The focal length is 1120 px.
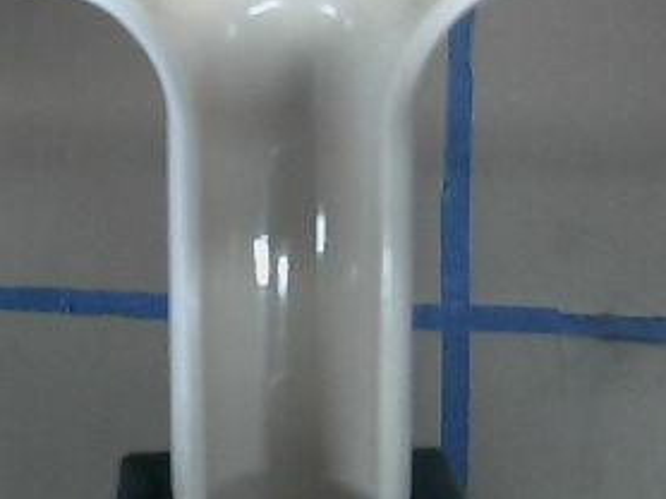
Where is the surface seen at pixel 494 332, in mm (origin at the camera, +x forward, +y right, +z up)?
(417, 58, -30)

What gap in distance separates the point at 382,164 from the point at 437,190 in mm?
279

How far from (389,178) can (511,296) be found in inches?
11.05

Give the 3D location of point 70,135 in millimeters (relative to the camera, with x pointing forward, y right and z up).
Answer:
(417, -99, 43)

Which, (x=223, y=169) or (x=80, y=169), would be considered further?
(x=80, y=169)

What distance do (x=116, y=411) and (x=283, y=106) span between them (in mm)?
278

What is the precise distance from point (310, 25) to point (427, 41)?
1.5cm

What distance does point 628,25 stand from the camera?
0.43 meters

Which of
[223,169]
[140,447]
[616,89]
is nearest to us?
[223,169]

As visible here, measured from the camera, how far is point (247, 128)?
146 mm

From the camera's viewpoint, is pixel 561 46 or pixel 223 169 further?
pixel 561 46

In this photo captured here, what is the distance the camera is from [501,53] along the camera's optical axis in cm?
43.0

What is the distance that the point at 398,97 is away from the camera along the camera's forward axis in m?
0.14

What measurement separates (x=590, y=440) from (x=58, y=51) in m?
0.24

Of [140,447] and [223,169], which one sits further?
[140,447]

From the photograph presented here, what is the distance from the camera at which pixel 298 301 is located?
14.8cm

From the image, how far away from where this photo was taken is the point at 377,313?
0.476 ft

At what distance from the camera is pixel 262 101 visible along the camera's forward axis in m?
0.15

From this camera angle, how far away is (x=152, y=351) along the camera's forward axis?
1.339 feet

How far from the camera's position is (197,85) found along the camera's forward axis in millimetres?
144

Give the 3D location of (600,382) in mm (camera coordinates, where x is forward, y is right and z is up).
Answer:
(417, 95, -48)

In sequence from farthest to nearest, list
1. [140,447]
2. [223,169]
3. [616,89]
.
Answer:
[616,89], [140,447], [223,169]
